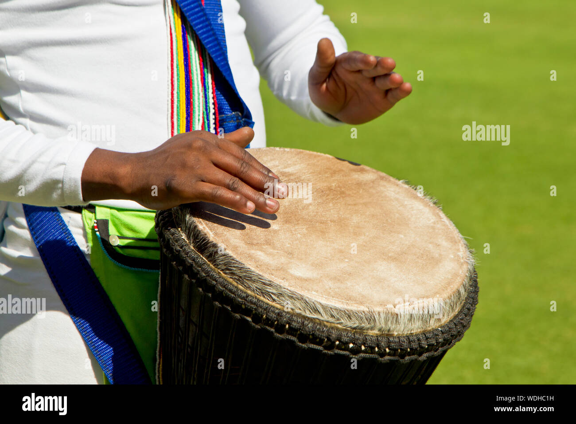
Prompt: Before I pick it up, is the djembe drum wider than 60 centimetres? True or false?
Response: False

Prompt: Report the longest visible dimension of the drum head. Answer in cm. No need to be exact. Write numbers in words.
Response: Thirty-one centimetres

